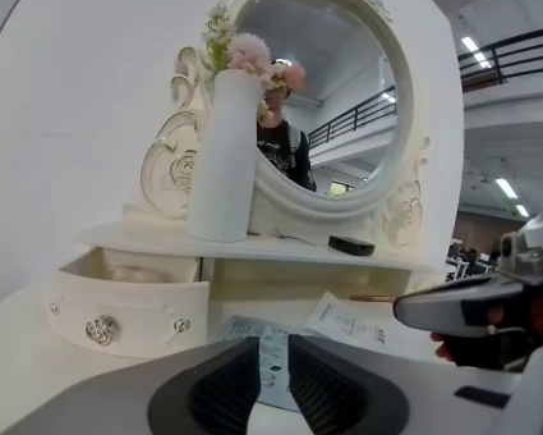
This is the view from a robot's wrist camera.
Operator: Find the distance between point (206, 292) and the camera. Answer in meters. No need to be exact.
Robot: Point (206, 292) has a depth from the camera of 0.15 m.
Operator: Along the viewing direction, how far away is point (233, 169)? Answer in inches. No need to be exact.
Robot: The estimated depth of point (233, 169) from the camera is 10 in.
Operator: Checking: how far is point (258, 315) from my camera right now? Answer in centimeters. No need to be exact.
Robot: The range from the camera to point (258, 315) is 24 cm.
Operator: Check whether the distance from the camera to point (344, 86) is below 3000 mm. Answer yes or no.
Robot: No
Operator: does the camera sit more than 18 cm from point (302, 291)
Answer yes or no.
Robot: Yes
